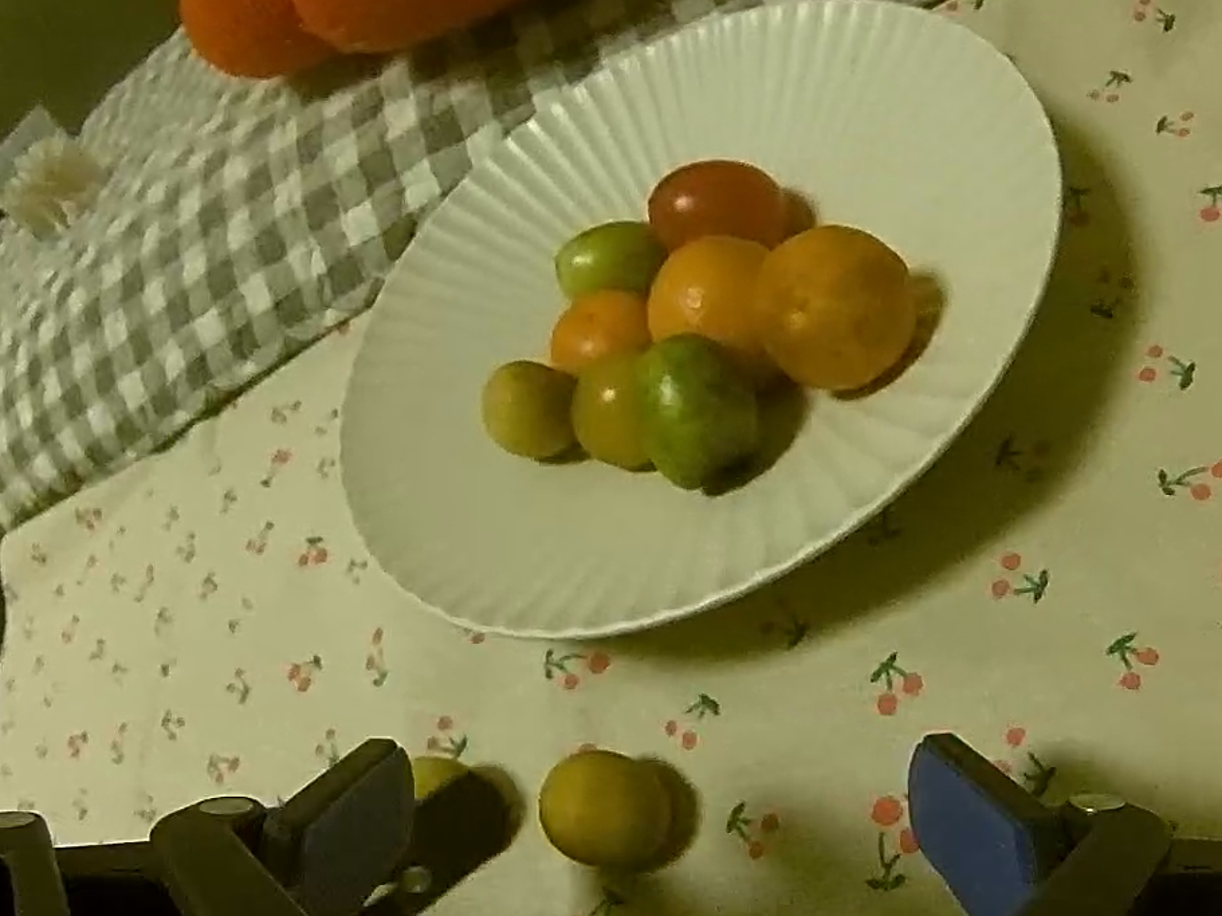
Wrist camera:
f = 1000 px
the orange fruit located at [836, 298] width estimate:
1.4 in
camera range to the orange fruit located at [836, 298]:
8.1 in
the white ribbed bowl located at [911, 134] depth (from camera):
9.8 in
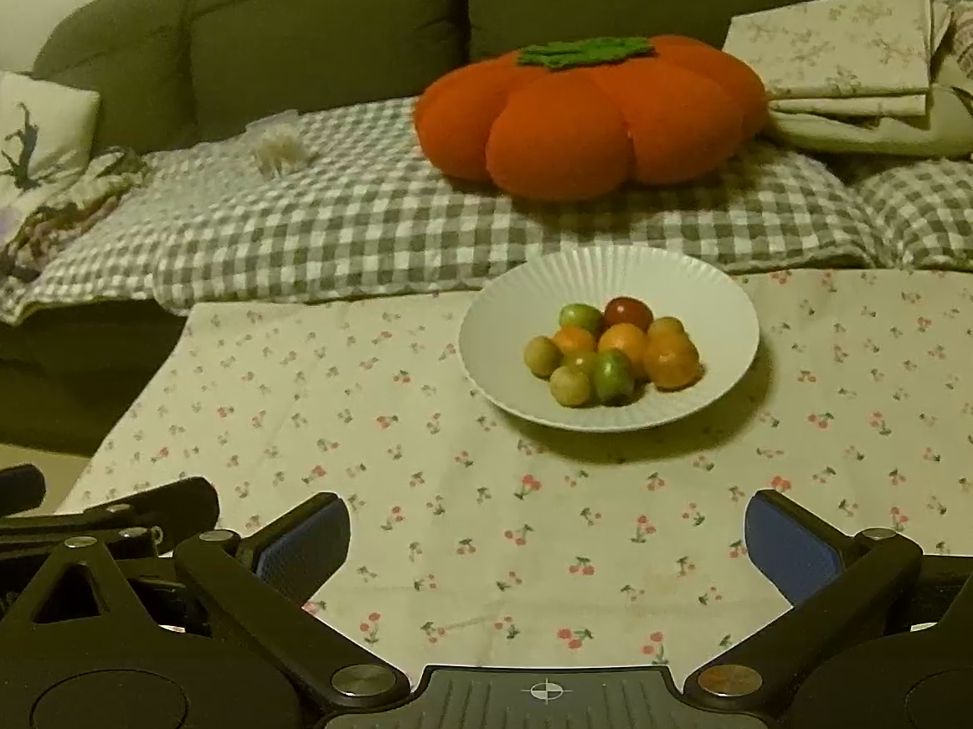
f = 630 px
camera range to the white ribbed bowl located at [517, 307]:
19.3 in
the orange fruit located at [671, 356] depth (from camera):
15.5 in
